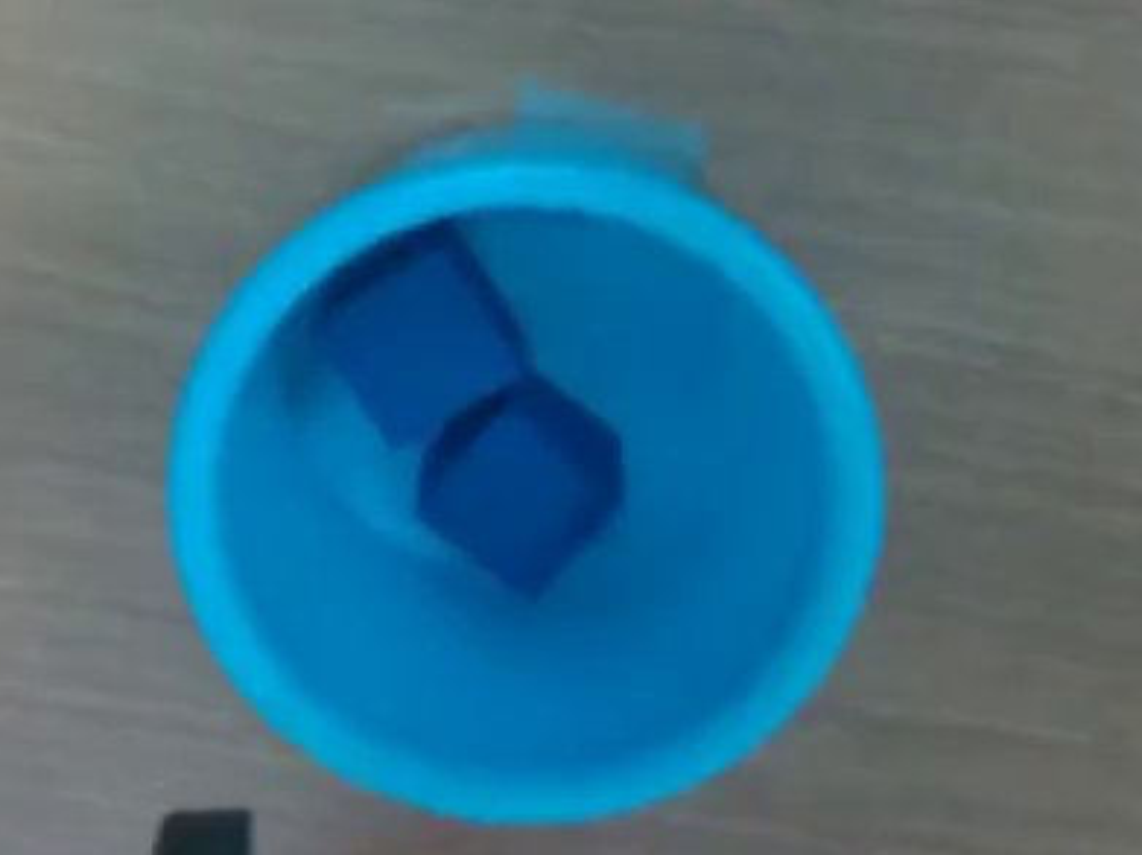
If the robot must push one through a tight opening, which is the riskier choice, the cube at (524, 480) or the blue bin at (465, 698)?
the blue bin
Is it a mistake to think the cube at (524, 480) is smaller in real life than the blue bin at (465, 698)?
no
